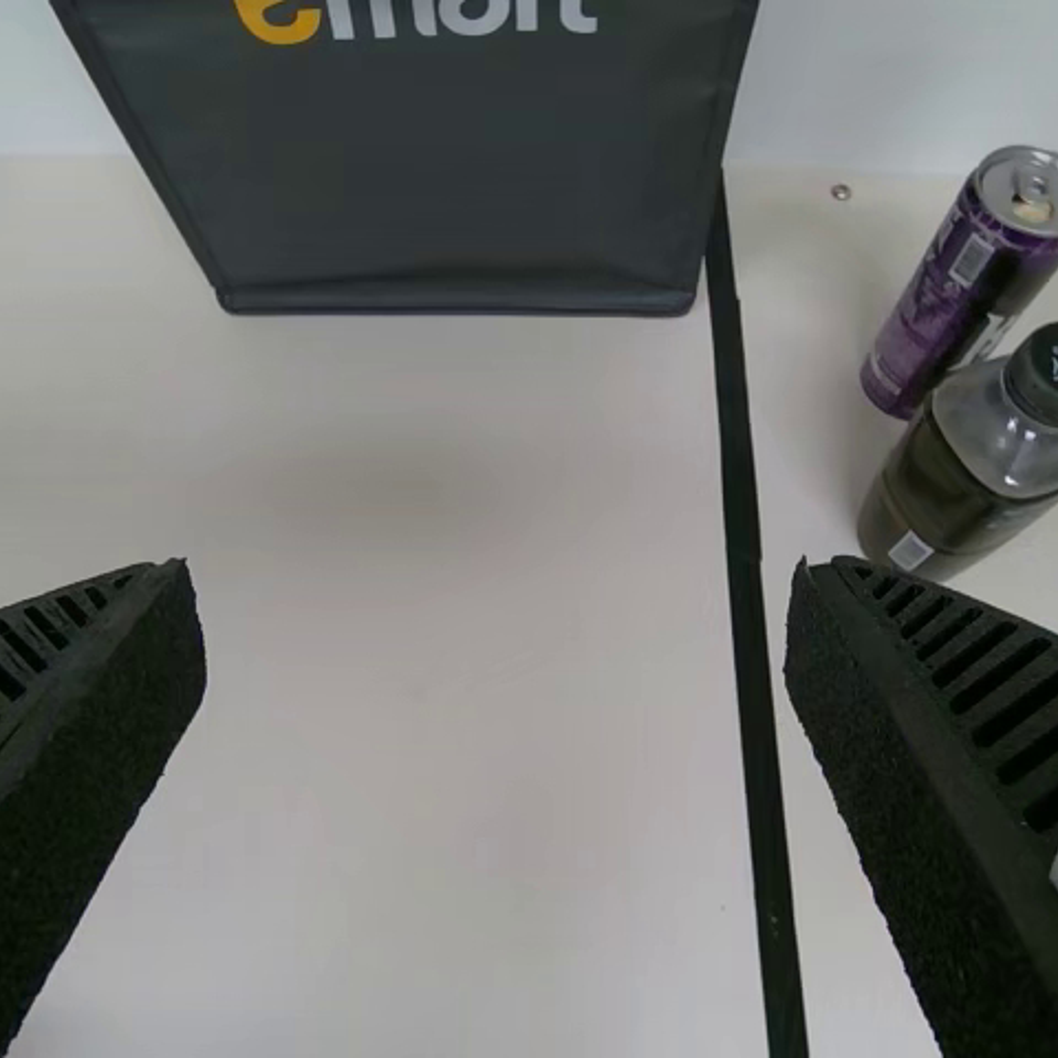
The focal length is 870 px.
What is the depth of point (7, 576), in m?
0.46
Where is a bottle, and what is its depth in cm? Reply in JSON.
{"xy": [1008, 435], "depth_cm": 34.5}
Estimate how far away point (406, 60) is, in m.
0.38
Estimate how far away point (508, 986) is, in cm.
37.9
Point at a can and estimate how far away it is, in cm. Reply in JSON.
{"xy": [1023, 210], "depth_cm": 38.0}
